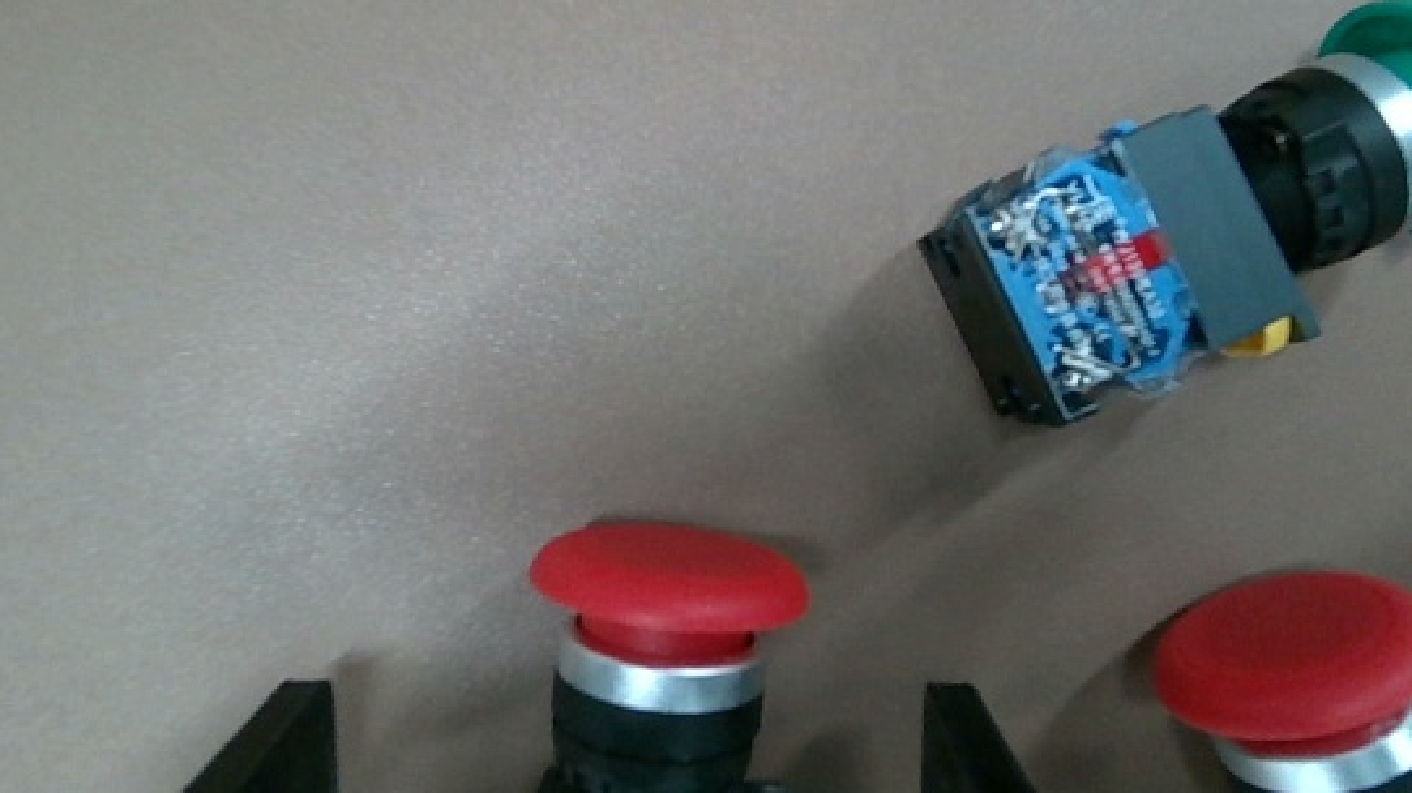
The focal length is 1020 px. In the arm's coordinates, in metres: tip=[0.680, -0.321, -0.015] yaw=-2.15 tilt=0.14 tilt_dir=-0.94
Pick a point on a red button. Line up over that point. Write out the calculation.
Red button: at (1288, 663)
Where the gripper would land: (631, 706)
Gap right in the image: about 0.095 m
Gap up in the image: about 0.010 m
Image right, in the arm's axes = (cos(yaw), sin(yaw)) = (cos(-2.15), sin(-2.15)) = (-0.547, -0.837)
Image up, in the arm's axes = (-sin(yaw), cos(yaw)) = (0.837, -0.547)
Move = gap right * image right + gap up * image up = 0.095 * (-0.547, -0.837) + 0.010 * (0.837, -0.547) = (-0.044, -0.085) m
Target = tip + move = (0.680, -0.321) + (-0.044, -0.085) = (0.636, -0.406) m
Length of the move = sqrt((-0.044)^2 + (-0.085)^2) = 0.096 m
Lined up before moving (within 0.02 m)? 0.096 >= 0.02, so no
